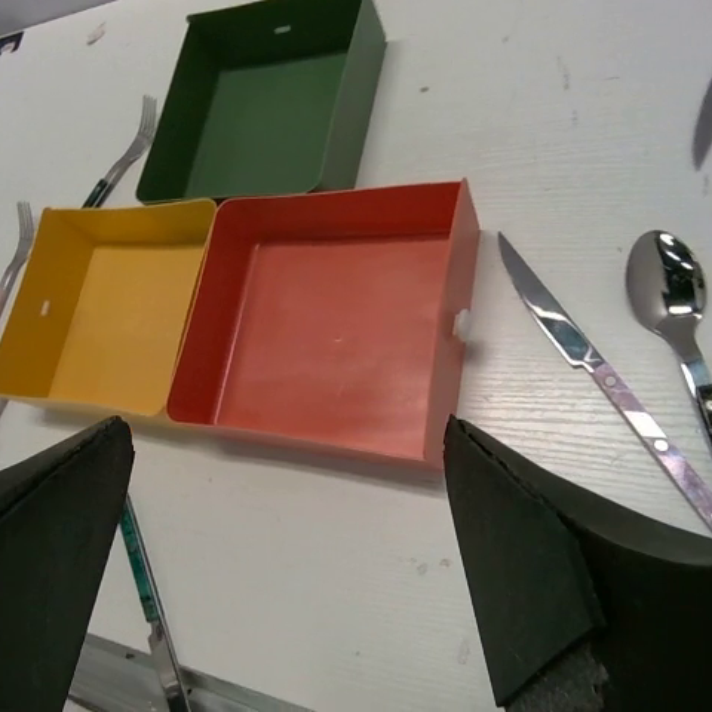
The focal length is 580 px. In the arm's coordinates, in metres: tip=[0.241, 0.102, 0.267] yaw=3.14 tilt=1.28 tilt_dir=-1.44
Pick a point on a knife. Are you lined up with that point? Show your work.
Knife: at (573, 344)
Where the gripper would land, going straight down: (471, 524)
Offset right in the picture ≈ 0.076 m
Offset up in the picture ≈ 0.109 m
Picture right, in the arm's axes = (cos(yaw), sin(yaw)) = (cos(3.14), sin(3.14)) = (-1.000, 0.002)
Picture up, in the arm's axes = (-sin(yaw), cos(yaw)) = (-0.002, -1.000)
Move = offset right * picture right + offset up * picture up = 0.076 * (-1.000, 0.002) + 0.109 * (-0.002, -1.000) = (-0.076, -0.109) m
New position = tip + move = (0.241, 0.102) + (-0.076, -0.109) = (0.165, -0.007) m
Length of the move = sqrt((-0.076)^2 + (-0.109)^2) = 0.133 m
Lined up (within 0.02 m)? 0.133 >= 0.02, so no
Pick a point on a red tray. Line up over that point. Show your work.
Red tray: at (322, 347)
Where the gripper would land, going straight down: (471, 524)
Offset right in the picture ≈ -0.099 m
Offset up in the picture ≈ 0.136 m
Picture right, in the arm's axes = (cos(yaw), sin(yaw)) = (cos(3.14), sin(3.14)) = (-1.000, 0.002)
Picture up, in the arm's axes = (-sin(yaw), cos(yaw)) = (-0.002, -1.000)
Move = offset right * picture right + offset up * picture up = -0.099 * (-1.000, 0.002) + 0.136 * (-0.002, -1.000) = (0.099, -0.136) m
New position = tip + move = (0.241, 0.102) + (0.099, -0.136) = (0.340, -0.034) m
Length of the move = sqrt(0.099^2 + (-0.136)^2) = 0.168 m
Lined up before the move (within 0.02 m)? 0.168 >= 0.02, so no
